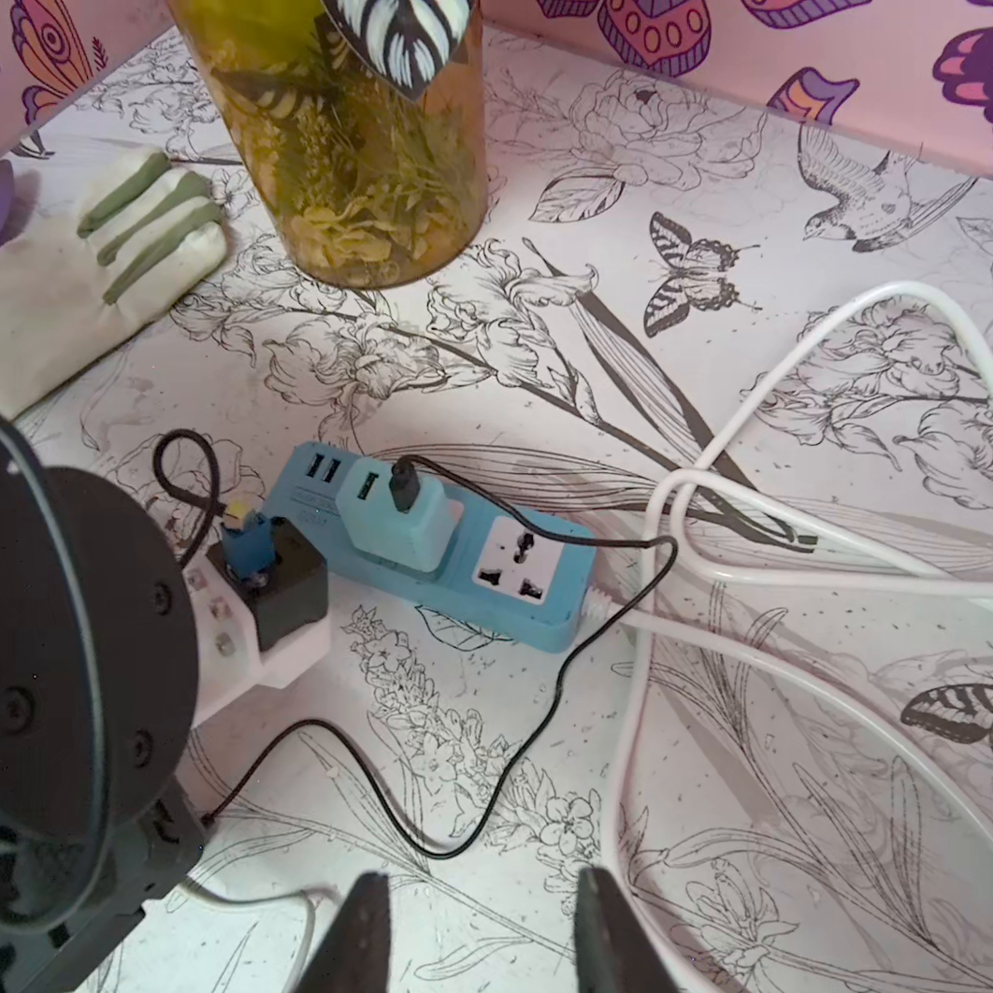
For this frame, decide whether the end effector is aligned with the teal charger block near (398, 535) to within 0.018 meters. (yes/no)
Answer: no
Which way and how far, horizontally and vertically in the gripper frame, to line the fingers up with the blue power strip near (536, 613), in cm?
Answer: Shift 2.2 centimeters to the right and 5.5 centimeters down.
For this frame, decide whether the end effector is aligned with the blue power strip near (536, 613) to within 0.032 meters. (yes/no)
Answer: no
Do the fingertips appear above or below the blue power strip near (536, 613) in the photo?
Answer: In the photo, the fingertips are below the blue power strip near (536, 613).
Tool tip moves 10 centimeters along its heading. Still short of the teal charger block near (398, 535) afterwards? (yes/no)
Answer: yes
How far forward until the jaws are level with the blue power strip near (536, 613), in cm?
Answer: About 16.7 centimeters, forward only.
